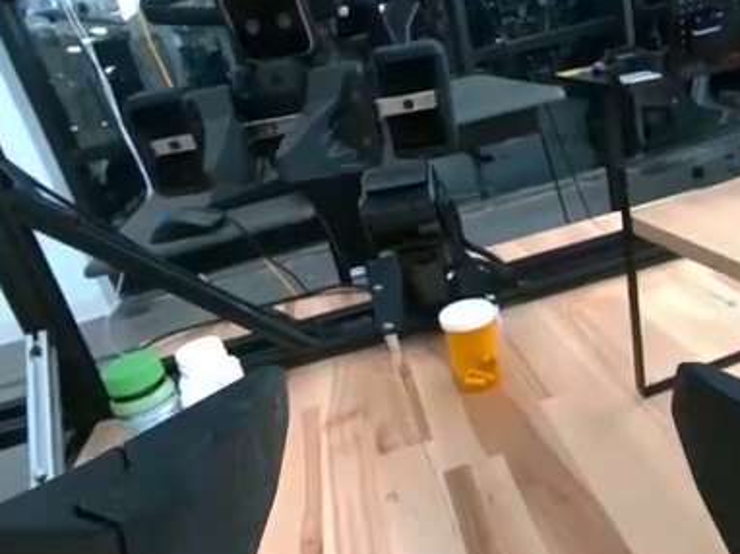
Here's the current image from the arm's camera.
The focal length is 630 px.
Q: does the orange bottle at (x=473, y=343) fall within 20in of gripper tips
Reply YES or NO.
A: YES.
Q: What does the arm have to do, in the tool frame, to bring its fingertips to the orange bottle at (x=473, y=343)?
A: Right by 0.9in, then down by 6.7in, then forward by 14.2in.
